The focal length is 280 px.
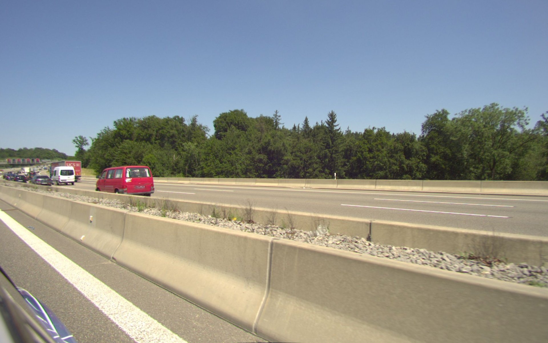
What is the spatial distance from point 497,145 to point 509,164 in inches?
187

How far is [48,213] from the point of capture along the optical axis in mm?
8885

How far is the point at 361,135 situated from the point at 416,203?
70.1m

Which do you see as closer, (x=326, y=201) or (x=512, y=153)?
(x=326, y=201)

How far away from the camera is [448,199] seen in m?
15.2

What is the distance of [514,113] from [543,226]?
75.7 meters

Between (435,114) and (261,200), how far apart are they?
7297 cm

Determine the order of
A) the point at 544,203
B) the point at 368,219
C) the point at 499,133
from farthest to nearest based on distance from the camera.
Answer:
the point at 499,133
the point at 544,203
the point at 368,219

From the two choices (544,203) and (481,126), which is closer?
(544,203)

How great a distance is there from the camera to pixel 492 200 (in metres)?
14.2

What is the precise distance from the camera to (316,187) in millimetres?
27037

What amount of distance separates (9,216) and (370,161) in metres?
75.0

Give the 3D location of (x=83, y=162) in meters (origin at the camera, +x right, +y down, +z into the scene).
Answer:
(-34.36, -1.39, 52.41)

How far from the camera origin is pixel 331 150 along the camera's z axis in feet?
262

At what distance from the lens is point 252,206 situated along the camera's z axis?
517 inches

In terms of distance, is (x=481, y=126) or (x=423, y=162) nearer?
(x=481, y=126)

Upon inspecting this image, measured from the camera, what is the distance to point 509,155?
217 ft

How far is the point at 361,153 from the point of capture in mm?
78199

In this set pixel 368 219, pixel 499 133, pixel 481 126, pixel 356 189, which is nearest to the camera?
pixel 368 219

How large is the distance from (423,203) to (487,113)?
215 feet

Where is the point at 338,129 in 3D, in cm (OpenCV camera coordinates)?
(1934, -1132, 7979)

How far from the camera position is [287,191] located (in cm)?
2422

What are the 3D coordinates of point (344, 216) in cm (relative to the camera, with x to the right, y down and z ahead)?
(250, 151, 960)
